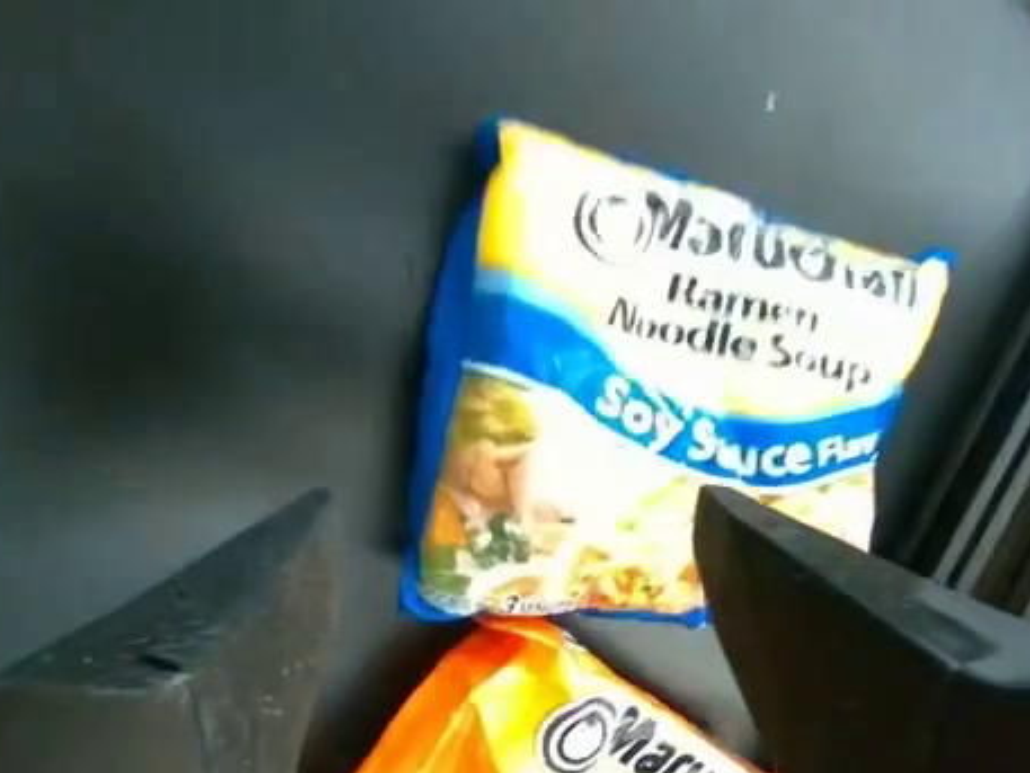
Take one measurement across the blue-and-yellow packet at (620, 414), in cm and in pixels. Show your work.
Real size ~ 11.5 cm
Endpoints: (426, 356), (873, 491)
Size in pixels = sqrt((873 - 426)**2 + (491 - 356)**2) = 467 px
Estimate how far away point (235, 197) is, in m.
0.159
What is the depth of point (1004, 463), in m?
0.236
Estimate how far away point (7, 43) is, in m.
0.140
